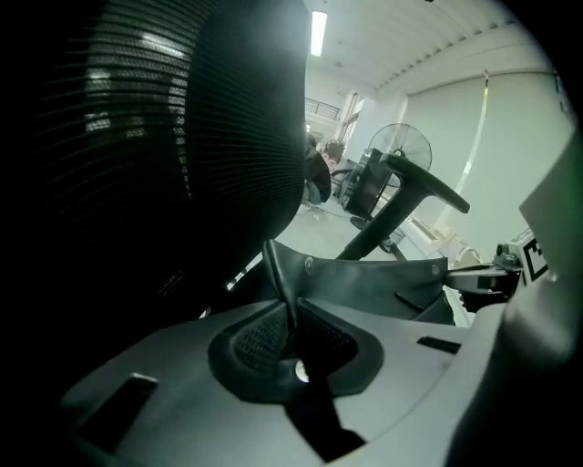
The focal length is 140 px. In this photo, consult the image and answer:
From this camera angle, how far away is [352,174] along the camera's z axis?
2229mm

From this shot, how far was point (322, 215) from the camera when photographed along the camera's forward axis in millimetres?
1787

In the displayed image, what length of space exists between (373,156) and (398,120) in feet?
4.850

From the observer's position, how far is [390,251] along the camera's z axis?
1.535 m

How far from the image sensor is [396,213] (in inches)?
10.25

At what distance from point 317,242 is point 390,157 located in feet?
3.532

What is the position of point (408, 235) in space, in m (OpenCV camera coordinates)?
(1.486, 0.053, 1.425)

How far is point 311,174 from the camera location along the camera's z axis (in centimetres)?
132.9

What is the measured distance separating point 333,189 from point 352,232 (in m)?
1.659

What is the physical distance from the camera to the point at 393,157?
0.665 feet

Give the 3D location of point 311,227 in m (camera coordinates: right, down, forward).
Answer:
(0.222, -0.042, 1.442)

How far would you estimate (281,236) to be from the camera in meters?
1.177

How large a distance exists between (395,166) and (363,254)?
0.219 metres

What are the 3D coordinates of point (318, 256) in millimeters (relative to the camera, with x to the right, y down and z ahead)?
(228, 203, 1089)

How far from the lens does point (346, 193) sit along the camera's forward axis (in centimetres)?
229.9

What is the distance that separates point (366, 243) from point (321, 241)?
974mm

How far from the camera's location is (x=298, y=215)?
1.588 meters
